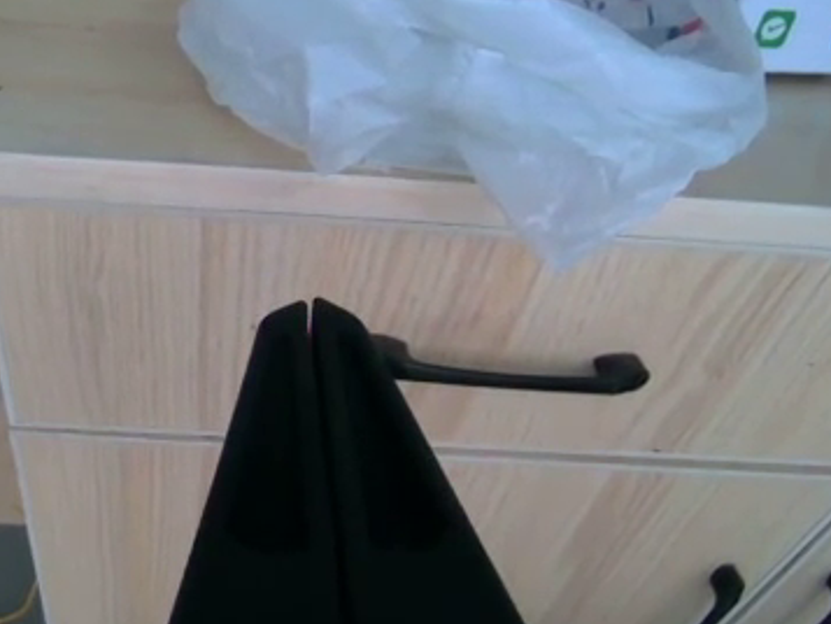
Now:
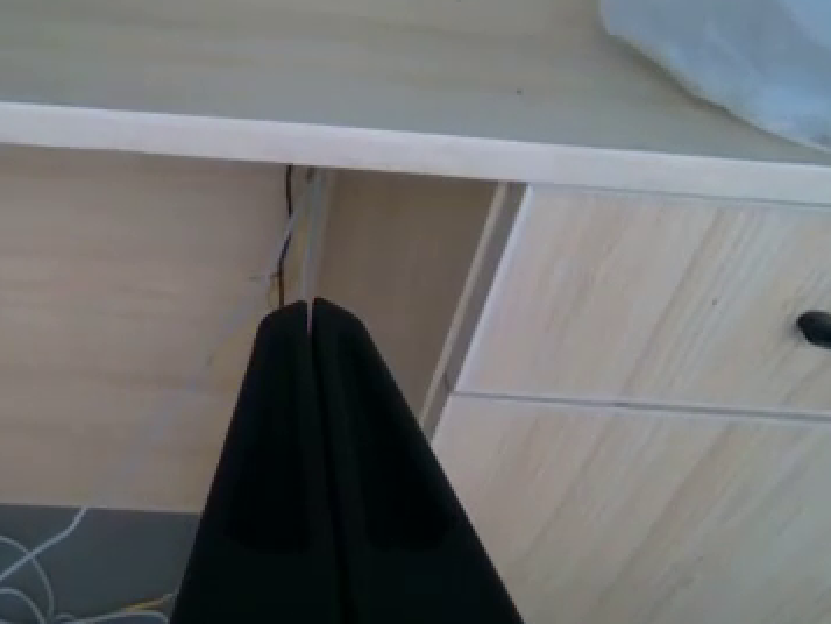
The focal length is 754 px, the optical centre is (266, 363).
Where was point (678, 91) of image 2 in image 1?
[211, 92]
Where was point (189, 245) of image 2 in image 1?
out of view
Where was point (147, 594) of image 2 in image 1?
out of view
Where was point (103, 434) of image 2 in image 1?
out of view
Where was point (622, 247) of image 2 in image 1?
[112, 267]
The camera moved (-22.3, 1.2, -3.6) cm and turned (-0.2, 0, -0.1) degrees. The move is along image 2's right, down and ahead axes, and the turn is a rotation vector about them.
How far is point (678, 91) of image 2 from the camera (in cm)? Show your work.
In image 1: (211, 92)
Lens distortion: small
With the camera's turn undone = (211, 92) rotated by (0.2, 0, 0.1) degrees = (211, 89)
Disparity in x = 211 - 678 = -467 px
Pixels from centre = 211 - 266 = -55 px
Depth = (focal length * move right - pixels from centre * move ahead) / disparity = (754 * (-22.3) - (-55) * (-3.6)) / (-467) = (-16814.2 - 198) / (-467) = -17012.2 / (-467) = 36.4 cm
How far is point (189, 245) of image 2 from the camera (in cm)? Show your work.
In image 1: out of view, so can't triangulate
Depth by eye ~ 89.0 cm
